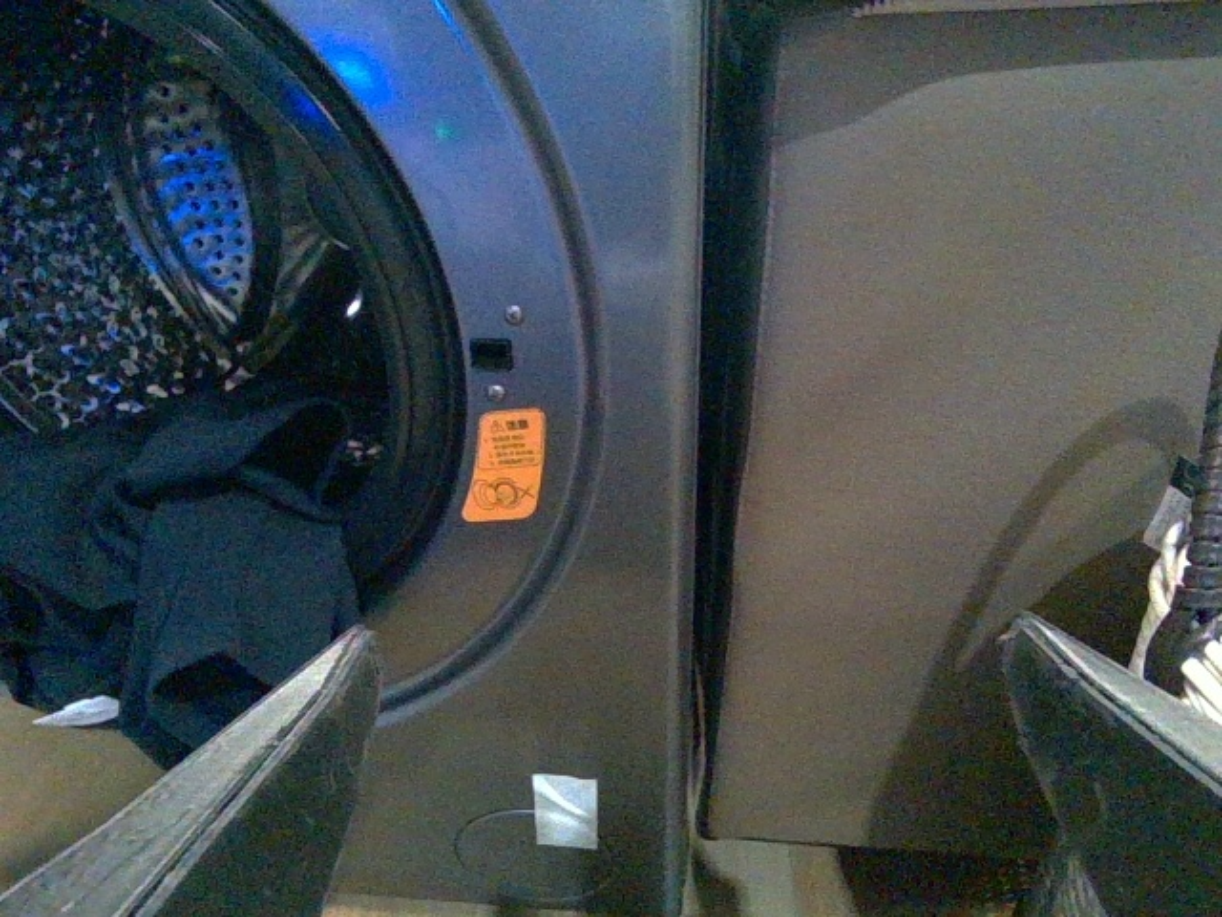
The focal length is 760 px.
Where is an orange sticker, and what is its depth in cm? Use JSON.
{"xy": [501, 465], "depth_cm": 35.6}
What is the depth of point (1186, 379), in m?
0.320
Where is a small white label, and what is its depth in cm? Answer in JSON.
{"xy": [77, 713], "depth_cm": 42.2}
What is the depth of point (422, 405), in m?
0.352
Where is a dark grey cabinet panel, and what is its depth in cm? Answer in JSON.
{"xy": [936, 383], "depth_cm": 33.4}
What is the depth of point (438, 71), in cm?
27.3
